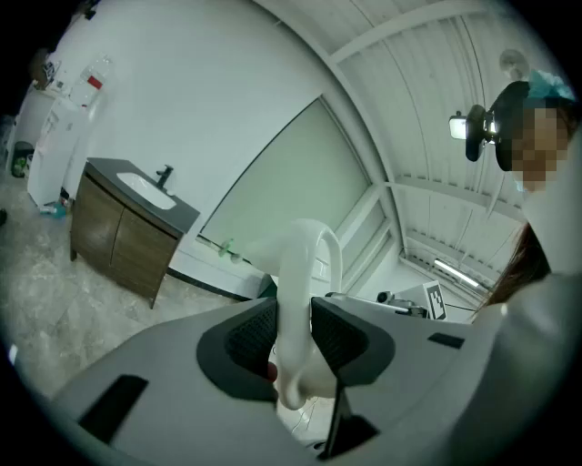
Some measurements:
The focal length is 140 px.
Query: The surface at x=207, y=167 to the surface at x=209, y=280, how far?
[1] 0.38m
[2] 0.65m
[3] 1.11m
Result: 3
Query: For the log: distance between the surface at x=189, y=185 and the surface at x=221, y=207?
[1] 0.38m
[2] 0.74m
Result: 1
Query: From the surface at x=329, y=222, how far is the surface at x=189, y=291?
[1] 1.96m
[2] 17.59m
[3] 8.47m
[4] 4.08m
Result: 1
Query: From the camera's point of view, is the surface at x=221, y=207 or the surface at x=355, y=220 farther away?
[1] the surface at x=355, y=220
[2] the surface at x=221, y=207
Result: 1
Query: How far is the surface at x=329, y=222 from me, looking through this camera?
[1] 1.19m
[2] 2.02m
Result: 2
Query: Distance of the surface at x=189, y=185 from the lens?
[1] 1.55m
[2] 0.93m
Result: 2
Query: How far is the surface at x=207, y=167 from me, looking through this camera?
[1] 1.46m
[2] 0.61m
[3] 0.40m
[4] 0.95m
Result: 4
